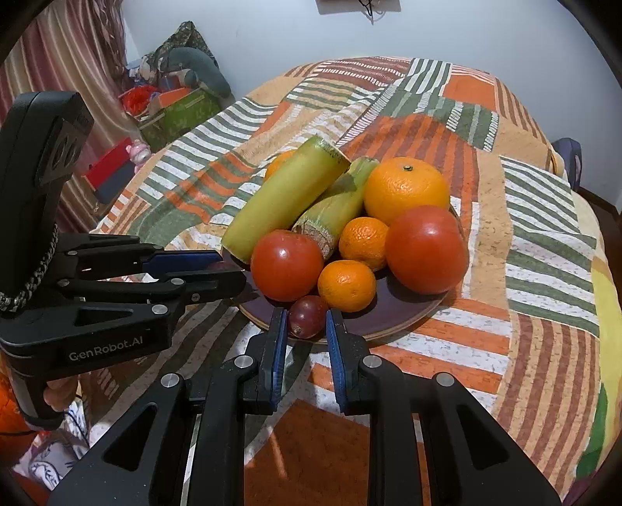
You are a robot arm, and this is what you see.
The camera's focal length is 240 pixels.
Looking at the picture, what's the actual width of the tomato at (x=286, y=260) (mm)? 44 mm.
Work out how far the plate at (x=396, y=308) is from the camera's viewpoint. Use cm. 13.3 cm.
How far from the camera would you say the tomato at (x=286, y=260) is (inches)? 5.4 in.
